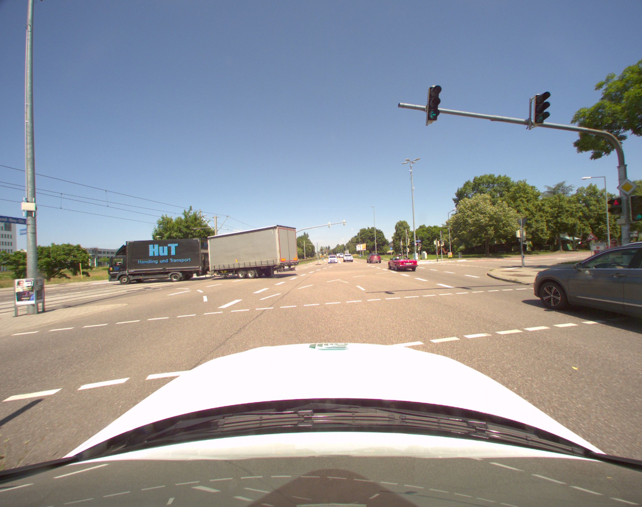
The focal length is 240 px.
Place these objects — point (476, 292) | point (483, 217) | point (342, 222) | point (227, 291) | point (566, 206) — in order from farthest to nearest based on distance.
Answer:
point (566, 206) → point (483, 217) → point (342, 222) → point (227, 291) → point (476, 292)

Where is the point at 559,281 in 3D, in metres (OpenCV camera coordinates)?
(5.96, 0.74, 6.13)

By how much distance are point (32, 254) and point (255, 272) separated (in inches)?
449

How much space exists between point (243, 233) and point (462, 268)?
18.8 metres

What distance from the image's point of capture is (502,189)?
5780 cm

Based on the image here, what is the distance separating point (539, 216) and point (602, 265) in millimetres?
54506

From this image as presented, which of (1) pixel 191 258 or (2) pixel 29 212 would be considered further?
(1) pixel 191 258

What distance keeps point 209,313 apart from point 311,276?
36.4 ft

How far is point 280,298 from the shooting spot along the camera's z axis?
8.64 m

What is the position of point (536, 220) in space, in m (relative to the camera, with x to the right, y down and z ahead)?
(40.39, -5.95, 45.91)

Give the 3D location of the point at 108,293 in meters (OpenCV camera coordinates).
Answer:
(-13.76, 2.57, 15.20)

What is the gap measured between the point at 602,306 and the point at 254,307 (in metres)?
8.18

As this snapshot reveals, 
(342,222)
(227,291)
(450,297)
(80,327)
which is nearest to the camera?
(80,327)

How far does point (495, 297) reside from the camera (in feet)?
25.0

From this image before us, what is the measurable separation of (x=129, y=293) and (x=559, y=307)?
19300 mm

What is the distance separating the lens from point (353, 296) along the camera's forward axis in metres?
8.42

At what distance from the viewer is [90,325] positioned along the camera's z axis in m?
6.24

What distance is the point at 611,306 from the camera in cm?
479

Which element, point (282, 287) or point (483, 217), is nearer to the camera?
point (282, 287)

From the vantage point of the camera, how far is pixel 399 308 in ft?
21.7

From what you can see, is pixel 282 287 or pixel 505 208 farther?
pixel 505 208

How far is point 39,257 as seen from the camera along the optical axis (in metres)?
8.61

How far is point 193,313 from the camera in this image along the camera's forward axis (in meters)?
6.84
